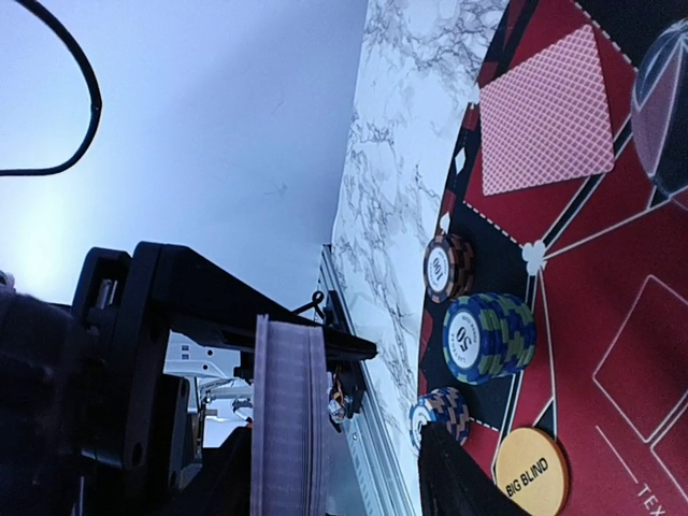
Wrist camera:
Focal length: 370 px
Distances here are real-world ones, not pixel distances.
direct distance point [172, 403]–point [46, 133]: 61 centimeters.
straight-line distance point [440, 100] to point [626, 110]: 16 centimeters.
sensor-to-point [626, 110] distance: 10 centimeters.
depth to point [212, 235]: 64 centimeters.
